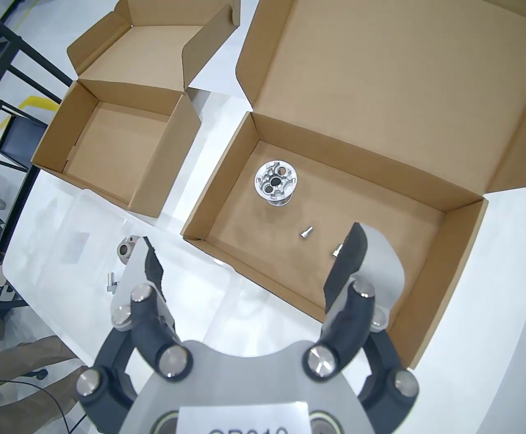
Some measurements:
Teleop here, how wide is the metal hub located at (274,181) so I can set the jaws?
2.3 inches
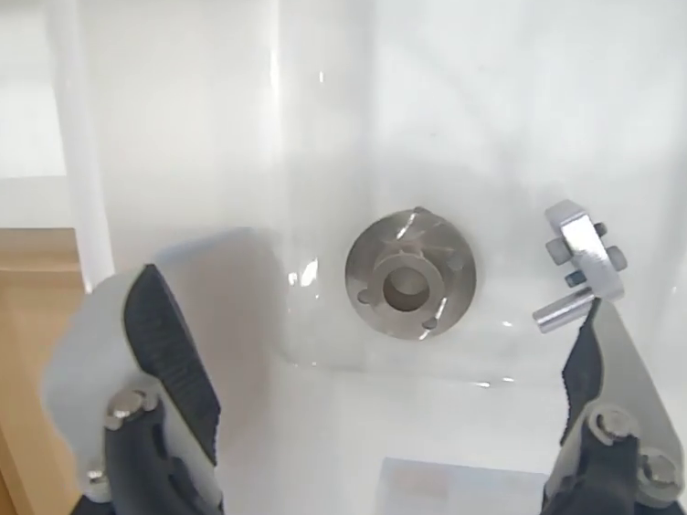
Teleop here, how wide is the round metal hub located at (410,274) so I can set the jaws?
2.1 inches
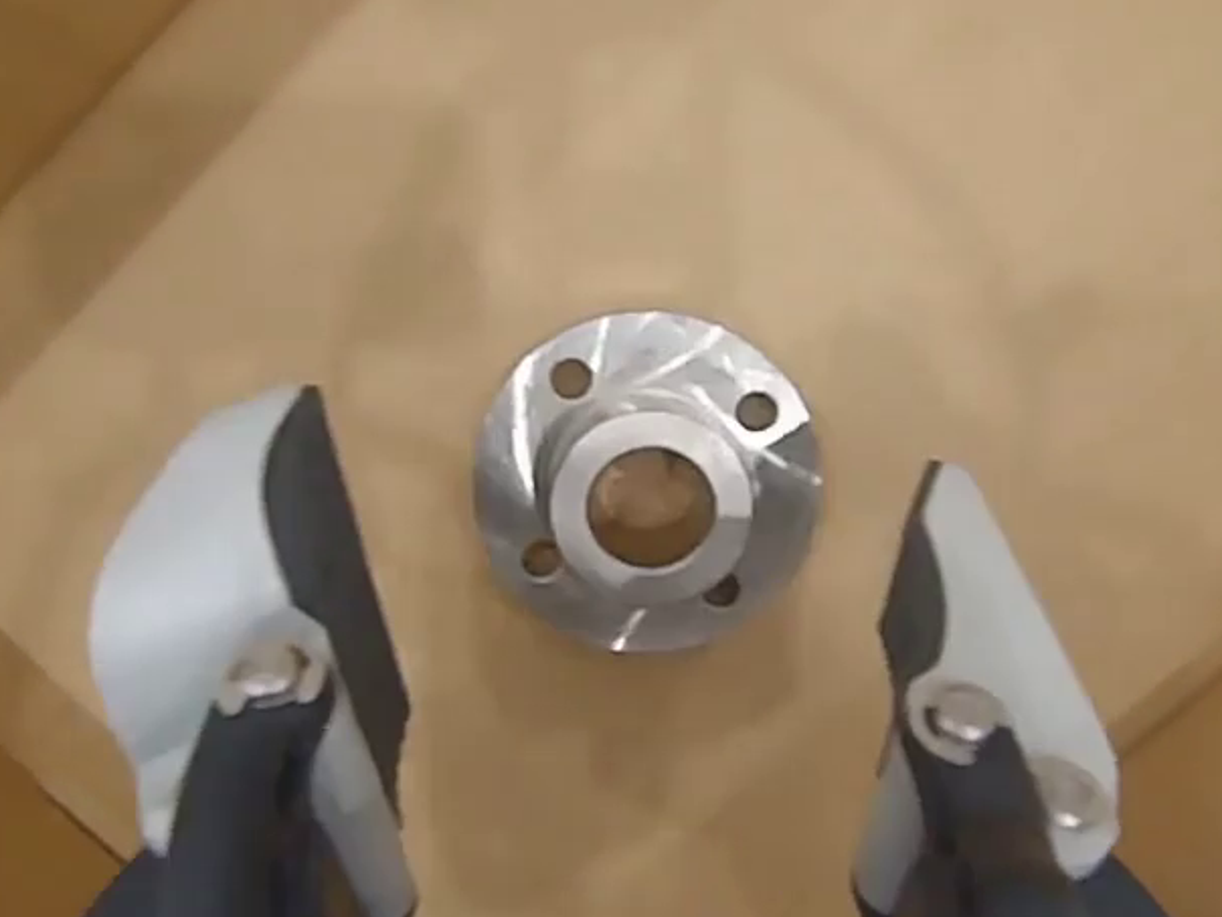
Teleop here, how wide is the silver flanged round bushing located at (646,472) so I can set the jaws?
2.2 inches
